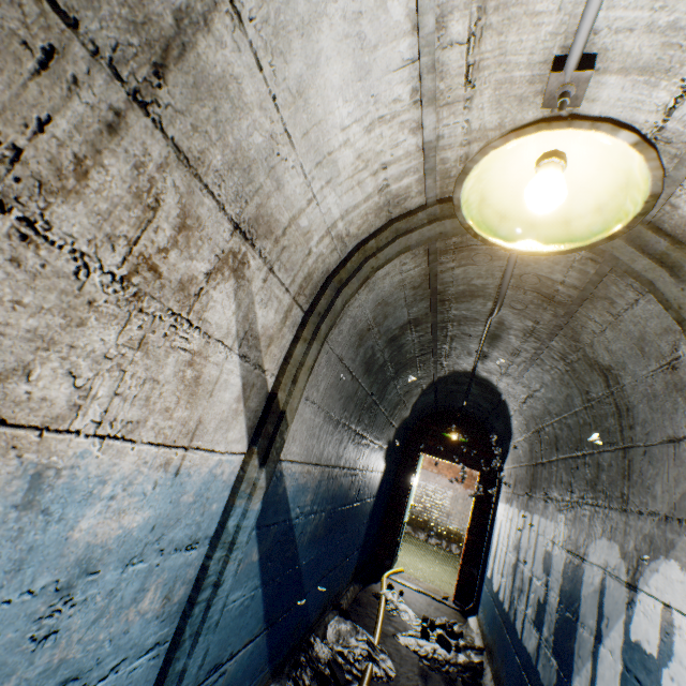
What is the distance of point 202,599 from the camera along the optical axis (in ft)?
4.25

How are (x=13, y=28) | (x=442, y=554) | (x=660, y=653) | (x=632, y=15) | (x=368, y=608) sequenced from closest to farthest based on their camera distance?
1. (x=13, y=28)
2. (x=632, y=15)
3. (x=660, y=653)
4. (x=368, y=608)
5. (x=442, y=554)

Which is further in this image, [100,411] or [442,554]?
[442,554]

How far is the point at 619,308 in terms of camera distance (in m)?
1.76

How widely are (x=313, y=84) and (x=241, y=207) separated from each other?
1.36 ft

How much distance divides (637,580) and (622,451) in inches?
25.8

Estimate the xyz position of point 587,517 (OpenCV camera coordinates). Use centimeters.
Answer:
(160, 114, 224)

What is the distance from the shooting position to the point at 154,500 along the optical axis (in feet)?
3.33

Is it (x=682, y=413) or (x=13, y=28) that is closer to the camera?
(x=13, y=28)

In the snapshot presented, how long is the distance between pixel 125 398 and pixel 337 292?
41.7 inches

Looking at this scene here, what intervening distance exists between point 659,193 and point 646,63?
0.52 m

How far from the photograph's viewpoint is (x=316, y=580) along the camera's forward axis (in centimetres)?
290

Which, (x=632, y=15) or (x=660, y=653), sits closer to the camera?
(x=632, y=15)

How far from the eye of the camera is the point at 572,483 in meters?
2.61

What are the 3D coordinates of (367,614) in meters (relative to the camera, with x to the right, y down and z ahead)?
(0.29, 3.30, 4.16)

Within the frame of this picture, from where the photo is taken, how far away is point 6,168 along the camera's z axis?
0.56 metres

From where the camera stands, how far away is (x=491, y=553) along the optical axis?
501 cm

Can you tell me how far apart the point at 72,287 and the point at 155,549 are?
84cm

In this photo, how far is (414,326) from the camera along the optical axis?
286 cm

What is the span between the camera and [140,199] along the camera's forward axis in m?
0.77

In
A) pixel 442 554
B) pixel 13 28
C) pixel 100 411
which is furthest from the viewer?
pixel 442 554

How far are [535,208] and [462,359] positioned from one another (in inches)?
120

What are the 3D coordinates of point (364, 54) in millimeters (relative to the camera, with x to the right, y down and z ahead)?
(66, -862, 1023)
